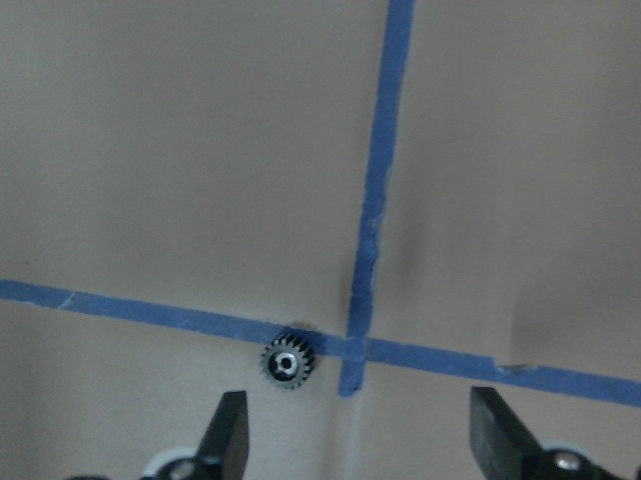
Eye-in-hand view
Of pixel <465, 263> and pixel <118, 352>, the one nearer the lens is pixel <465, 263>.
